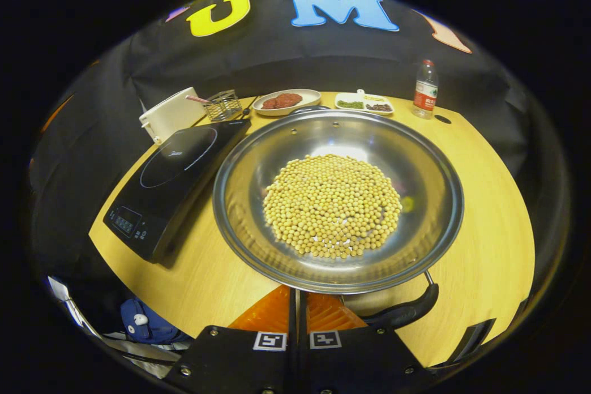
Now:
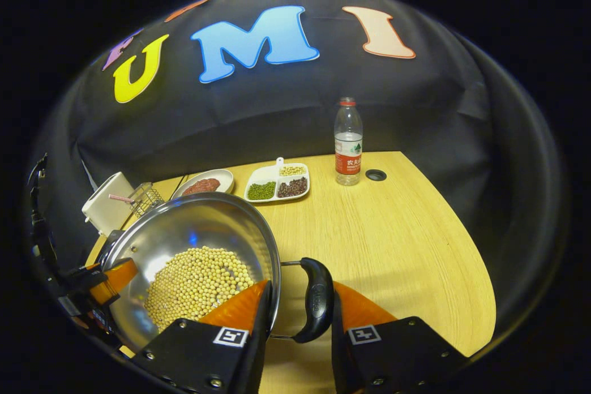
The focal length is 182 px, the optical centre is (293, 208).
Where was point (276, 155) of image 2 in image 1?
[356, 88]
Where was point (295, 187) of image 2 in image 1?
[380, 108]
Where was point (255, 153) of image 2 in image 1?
[336, 84]
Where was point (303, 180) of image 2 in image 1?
[386, 105]
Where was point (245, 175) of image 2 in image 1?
[329, 96]
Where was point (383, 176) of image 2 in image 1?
[449, 122]
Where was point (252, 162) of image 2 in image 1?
[330, 90]
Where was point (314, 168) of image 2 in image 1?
[392, 101]
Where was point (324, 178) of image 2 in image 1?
[402, 109]
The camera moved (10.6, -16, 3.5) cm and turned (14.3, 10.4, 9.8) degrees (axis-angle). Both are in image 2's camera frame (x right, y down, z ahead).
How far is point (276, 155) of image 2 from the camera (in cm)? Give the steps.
Same point in image 1: (356, 88)
Lens distortion: too large to triangulate
Depth ≈ 58.2 cm
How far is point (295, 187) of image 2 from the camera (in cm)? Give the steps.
Same point in image 1: (380, 108)
Lens distortion: too large to triangulate
Depth ≈ 44.2 cm
